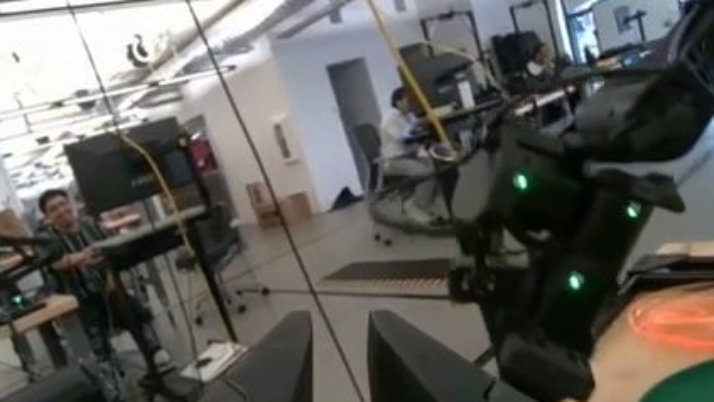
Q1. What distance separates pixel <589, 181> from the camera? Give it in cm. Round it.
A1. 38

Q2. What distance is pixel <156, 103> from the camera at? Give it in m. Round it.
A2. 5.22

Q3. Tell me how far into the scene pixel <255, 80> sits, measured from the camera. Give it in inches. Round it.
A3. 236

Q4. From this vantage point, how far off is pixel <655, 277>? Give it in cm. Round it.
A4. 76

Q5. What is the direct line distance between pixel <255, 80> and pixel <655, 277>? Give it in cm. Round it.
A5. 562

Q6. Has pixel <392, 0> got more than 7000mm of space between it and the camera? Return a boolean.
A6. False

